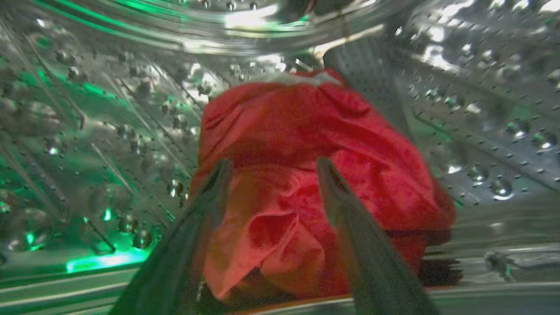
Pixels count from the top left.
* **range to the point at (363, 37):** 9.7 inches
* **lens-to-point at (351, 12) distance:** 9.5 inches
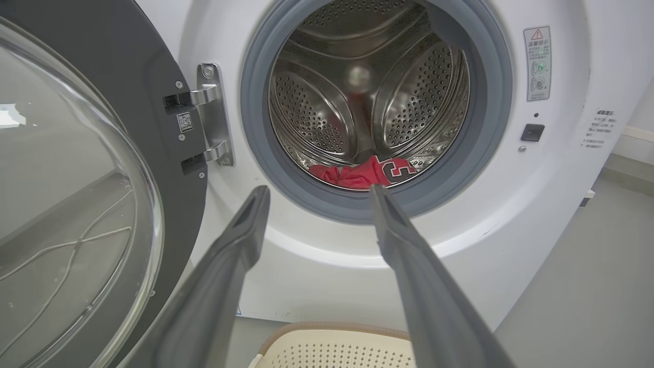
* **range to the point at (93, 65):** 7.8 inches
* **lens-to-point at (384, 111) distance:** 27.6 inches
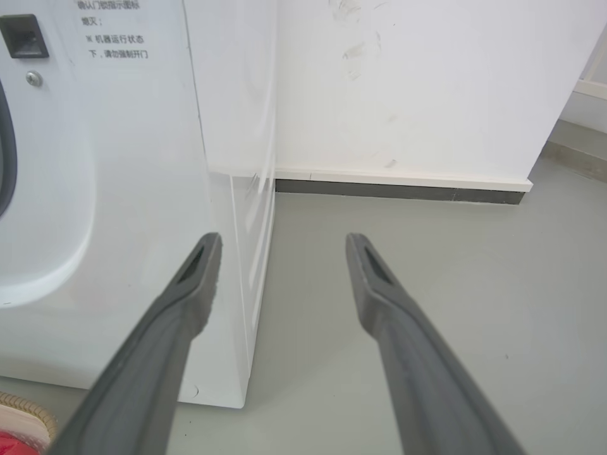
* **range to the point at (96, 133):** 6.6 inches
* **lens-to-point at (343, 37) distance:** 26.0 inches
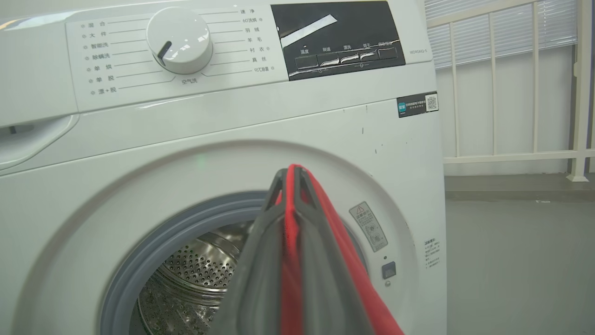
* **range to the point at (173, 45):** 7.7 inches
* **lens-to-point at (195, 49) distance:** 8.0 inches
